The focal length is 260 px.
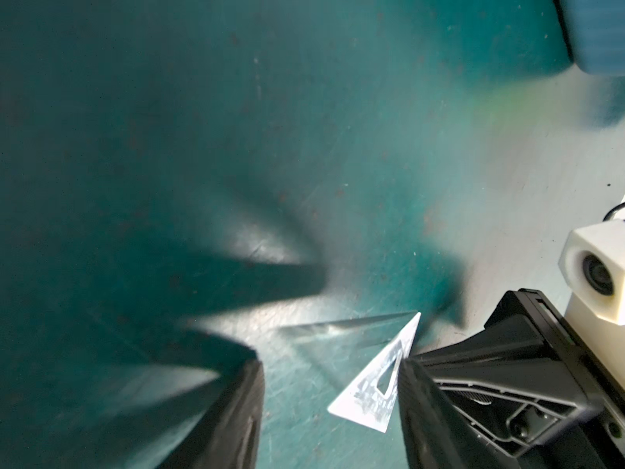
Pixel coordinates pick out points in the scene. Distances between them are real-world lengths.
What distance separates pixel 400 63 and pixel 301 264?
0.240 ft

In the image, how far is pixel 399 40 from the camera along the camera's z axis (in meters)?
0.083

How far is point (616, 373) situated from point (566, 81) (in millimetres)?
169

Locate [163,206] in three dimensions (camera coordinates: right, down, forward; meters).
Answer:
(-0.035, -0.006, 0.065)

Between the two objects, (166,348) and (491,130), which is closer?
(166,348)

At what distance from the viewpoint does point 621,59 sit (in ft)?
0.426

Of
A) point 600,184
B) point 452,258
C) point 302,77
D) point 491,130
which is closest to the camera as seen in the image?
point 302,77

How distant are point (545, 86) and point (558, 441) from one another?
19.3 cm

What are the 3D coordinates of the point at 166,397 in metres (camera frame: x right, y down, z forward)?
(-0.043, 0.045, 0.083)

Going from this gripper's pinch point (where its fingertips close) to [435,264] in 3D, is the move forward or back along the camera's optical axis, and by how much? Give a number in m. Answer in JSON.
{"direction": "forward", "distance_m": 0.047}

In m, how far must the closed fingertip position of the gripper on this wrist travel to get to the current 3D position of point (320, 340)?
0.017

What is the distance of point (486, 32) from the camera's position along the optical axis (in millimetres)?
104

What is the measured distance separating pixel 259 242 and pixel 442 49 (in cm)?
9.5

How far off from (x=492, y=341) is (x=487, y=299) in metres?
0.070

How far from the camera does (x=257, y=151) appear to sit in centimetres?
7.2

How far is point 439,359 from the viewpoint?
0.153 metres

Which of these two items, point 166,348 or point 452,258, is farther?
point 452,258

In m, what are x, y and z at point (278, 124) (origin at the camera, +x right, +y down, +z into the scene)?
(-0.009, -0.028, 0.073)

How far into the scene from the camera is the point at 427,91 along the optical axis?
9.8 cm

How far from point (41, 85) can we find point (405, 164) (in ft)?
0.334

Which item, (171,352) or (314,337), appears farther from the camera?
(314,337)

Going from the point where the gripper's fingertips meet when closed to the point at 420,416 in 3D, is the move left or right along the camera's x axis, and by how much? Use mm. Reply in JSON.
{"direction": "right", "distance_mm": 22}

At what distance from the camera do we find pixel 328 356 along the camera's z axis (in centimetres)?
11.8

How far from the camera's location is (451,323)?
0.184m

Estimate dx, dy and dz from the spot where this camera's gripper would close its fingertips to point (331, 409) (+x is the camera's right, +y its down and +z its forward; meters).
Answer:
(0.002, 0.034, 0.037)

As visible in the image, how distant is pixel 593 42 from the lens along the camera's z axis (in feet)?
0.425

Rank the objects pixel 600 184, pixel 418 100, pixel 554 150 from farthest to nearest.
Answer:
pixel 600 184 → pixel 554 150 → pixel 418 100
